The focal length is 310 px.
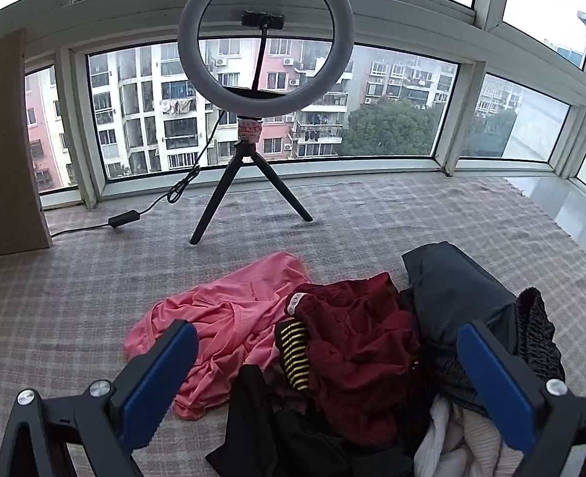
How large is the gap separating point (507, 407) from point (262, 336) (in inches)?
11.68

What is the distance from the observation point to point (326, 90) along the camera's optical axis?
428 millimetres

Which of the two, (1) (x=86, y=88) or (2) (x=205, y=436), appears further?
(1) (x=86, y=88)

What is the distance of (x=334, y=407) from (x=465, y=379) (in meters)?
0.133

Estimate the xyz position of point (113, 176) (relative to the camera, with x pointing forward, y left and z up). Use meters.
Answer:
(0.612, 0.411, 0.136)

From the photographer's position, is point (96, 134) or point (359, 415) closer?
point (359, 415)

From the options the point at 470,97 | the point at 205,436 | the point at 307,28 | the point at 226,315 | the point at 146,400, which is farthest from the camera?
the point at 470,97

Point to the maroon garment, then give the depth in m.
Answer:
(366, 343), 0.301 m

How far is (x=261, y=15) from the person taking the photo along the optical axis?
1.320 feet

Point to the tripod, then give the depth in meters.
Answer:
(246, 148), 0.485 meters

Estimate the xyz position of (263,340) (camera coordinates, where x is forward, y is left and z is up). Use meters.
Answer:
(0.327, 0.034, -0.111)

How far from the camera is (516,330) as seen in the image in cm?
24.0

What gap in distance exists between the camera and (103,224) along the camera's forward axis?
0.535 metres

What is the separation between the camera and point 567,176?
0.930 meters

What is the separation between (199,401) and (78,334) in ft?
0.717

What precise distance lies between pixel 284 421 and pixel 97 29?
24.28 inches

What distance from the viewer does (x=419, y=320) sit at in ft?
1.135

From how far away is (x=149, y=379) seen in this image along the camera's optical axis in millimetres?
78

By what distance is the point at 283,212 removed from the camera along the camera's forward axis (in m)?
0.599
